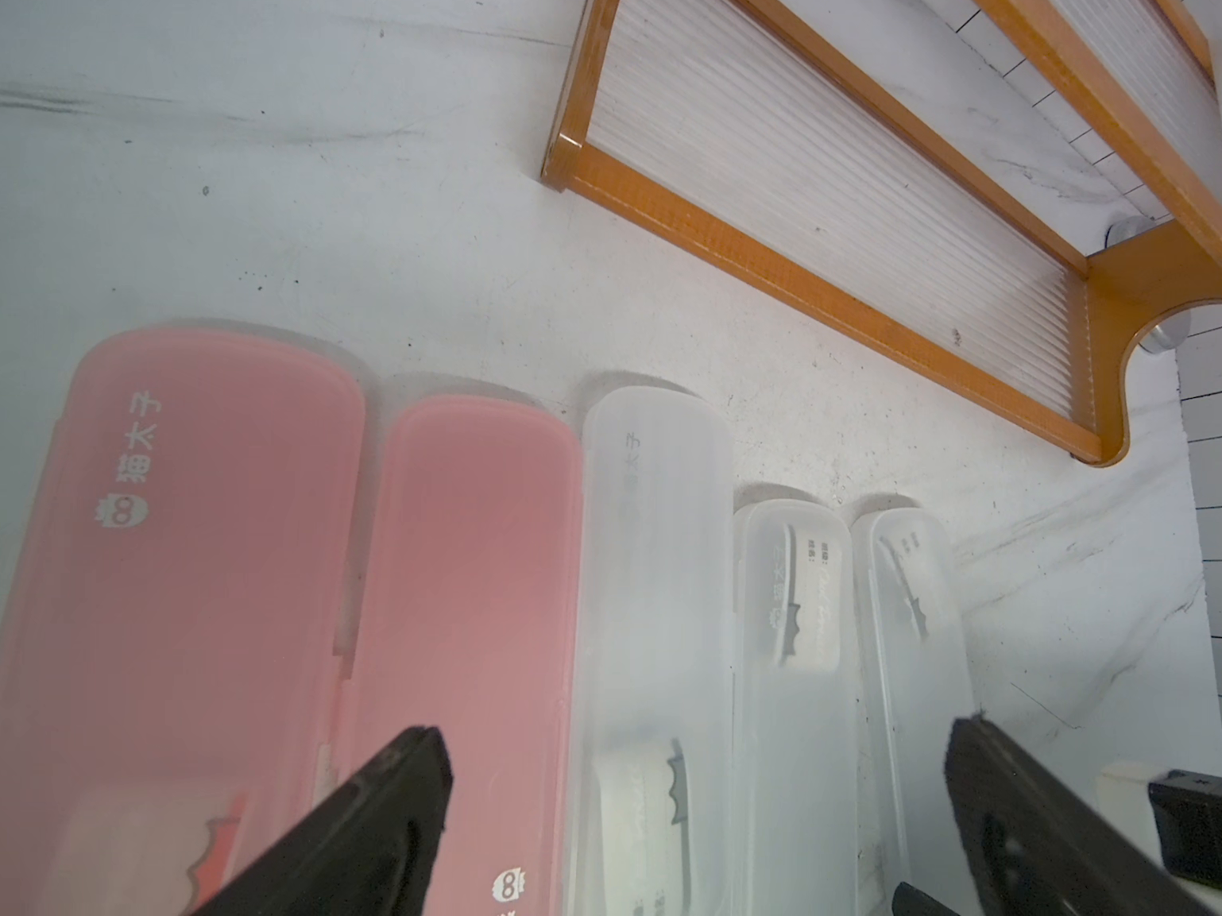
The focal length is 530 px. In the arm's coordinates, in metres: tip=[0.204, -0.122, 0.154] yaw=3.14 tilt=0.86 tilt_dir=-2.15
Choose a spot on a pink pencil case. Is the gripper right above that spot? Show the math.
Pink pencil case: at (165, 722)
Where the gripper would land: (498, 650)
Error right in the picture ≈ -0.092 m
Error up in the picture ≈ -0.012 m
Picture right, in the arm's axes = (cos(yaw), sin(yaw)) = (cos(3.14), sin(3.14)) = (-1.000, 0.002)
Picture up, in the arm's axes = (-sin(yaw), cos(yaw)) = (-0.002, -1.000)
Move = error right · picture right + error up · picture up = -0.092 · (-1.000, 0.002) + (-0.012) · (-0.002, -1.000) = (0.092, 0.012) m
New position = tip + move = (0.204, -0.122) + (0.092, 0.012) = (0.296, -0.110) m
Distance to move = √(0.092² + 0.012²) = 0.093 m
Lined up (within 0.02 m)? 0.093 ≥ 0.02, so no
